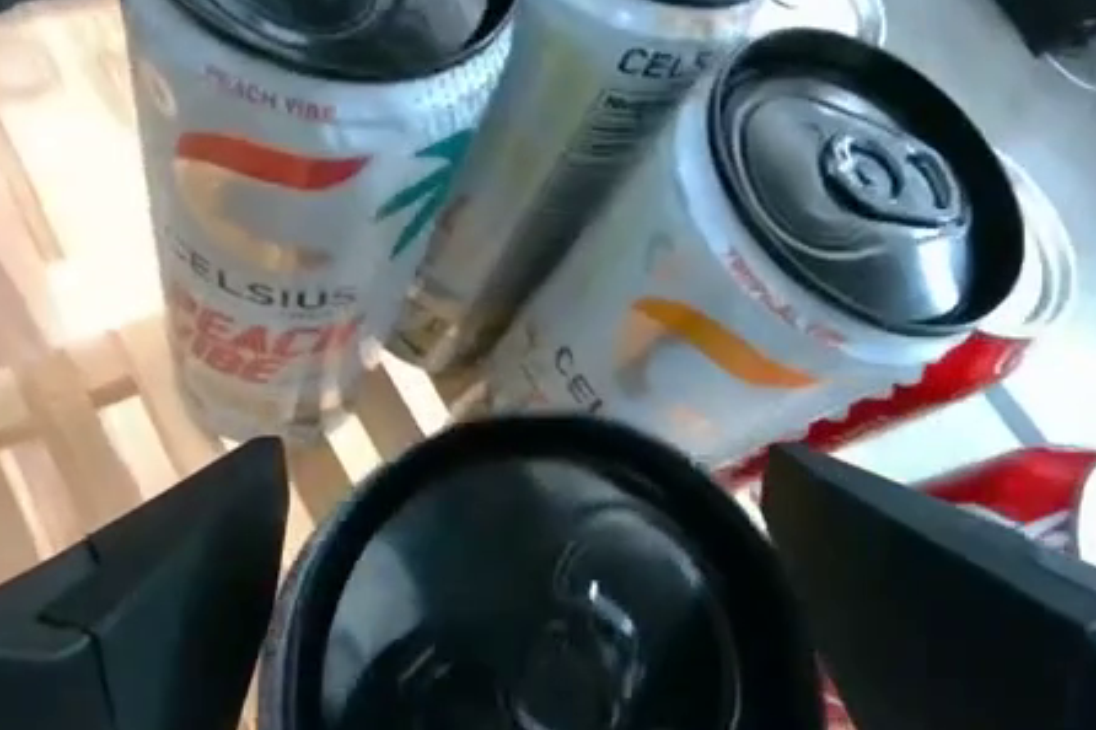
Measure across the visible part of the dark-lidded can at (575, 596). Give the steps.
Real span ≈ 5.5 cm
Opposite edges: (281, 596), (790, 596)
Span in pixels = 790 − 281 = 509 px
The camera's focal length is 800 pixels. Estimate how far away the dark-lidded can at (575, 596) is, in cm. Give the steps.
Distance = focal length × real span ÷ span in pixels = 800 × 5.5 ÷ 509 = 8.6 cm
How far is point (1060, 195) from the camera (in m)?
2.041
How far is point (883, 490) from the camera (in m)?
0.087
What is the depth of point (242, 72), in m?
0.097
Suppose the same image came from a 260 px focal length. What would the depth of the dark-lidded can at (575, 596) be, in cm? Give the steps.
Distance = focal length × real span ÷ span in pixels = 260 × 5.5 ÷ 509 = 2.8 cm
